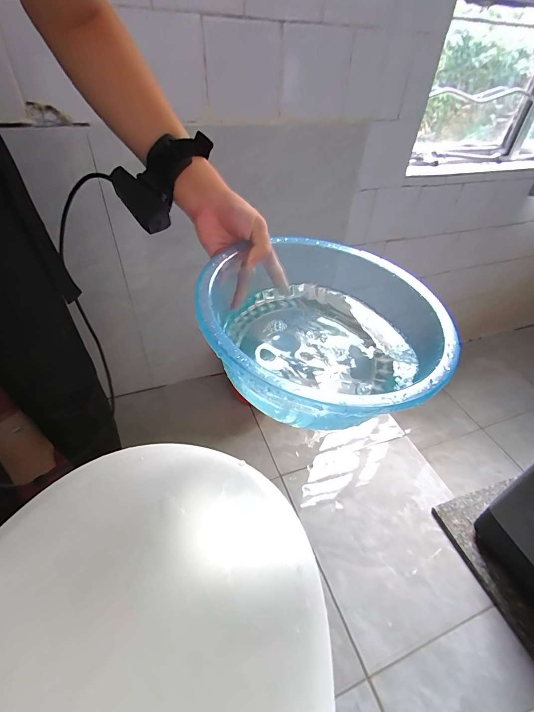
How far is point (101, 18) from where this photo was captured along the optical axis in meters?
0.30

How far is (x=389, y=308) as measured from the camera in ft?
1.24

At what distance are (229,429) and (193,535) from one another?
0.64 meters

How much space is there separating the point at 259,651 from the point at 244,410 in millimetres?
744

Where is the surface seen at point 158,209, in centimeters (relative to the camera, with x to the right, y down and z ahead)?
(-11.4, -15.4, 35.5)

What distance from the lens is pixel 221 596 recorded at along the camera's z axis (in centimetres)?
30.8

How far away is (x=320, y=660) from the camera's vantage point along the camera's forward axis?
27.7cm

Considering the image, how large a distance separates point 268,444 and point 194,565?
628 millimetres

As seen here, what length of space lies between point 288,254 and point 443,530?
0.76 metres

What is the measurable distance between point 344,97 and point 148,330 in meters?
0.73

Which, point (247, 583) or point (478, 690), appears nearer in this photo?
point (247, 583)

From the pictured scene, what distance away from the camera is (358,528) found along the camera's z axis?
78.7cm

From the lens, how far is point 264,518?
1.191ft

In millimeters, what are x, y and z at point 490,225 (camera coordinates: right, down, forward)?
(737, -430, 1115)

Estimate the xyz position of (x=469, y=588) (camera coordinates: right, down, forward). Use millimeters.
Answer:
(423, 486, 706)

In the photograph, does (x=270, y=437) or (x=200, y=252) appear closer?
(x=200, y=252)

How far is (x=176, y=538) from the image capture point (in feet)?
1.11

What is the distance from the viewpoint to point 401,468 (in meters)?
0.92

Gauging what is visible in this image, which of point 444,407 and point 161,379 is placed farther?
point 444,407

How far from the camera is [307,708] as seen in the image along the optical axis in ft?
0.84

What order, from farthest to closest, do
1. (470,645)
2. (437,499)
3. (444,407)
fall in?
(444,407) > (437,499) > (470,645)

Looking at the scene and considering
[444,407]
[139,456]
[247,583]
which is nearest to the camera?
[247,583]

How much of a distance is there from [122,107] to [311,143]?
604 mm
